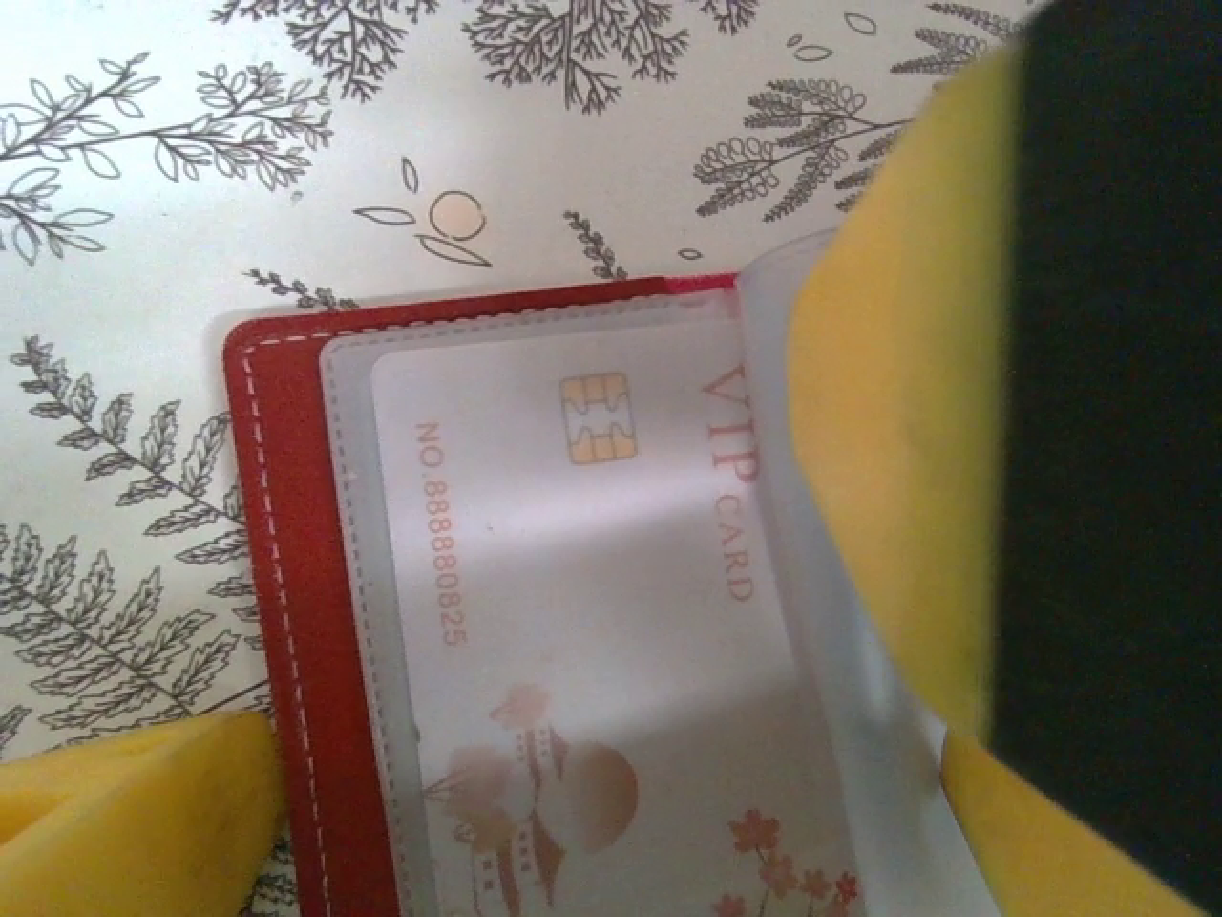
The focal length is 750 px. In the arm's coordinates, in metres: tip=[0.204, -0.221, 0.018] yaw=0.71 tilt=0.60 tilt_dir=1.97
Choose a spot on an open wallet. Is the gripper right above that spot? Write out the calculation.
Open wallet: at (270, 575)
Going straight down, the gripper lands at: (631, 731)
Error right in the image ≈ -0.044 m
Error up in the image ≈ 0.021 m
Image right, in the arm's axes = (cos(yaw), sin(yaw)) = (cos(0.71), sin(0.71)) = (0.758, 0.652)
Image up, in the arm's axes = (-sin(yaw), cos(yaw)) = (-0.652, 0.758)
Move = error right · image right + error up · image up = -0.044 · (0.758, 0.652) + 0.021 · (-0.652, 0.758) = (-0.047, -0.013) m
New position = tip + move = (0.204, -0.221) + (-0.047, -0.013) = (0.157, -0.234) m
Distance to move = √((-0.047)² + (-0.013)²) = 0.049 m
Lined up (within 0.02 m)? 0.049 ≥ 0.02, so no
